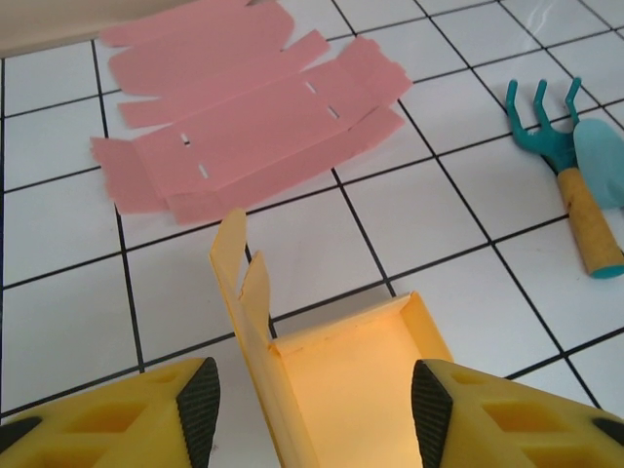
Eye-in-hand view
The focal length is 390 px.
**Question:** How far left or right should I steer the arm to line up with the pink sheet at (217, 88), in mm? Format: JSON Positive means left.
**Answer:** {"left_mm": 104}

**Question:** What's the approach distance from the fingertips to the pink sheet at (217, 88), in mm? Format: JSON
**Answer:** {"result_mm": 375}

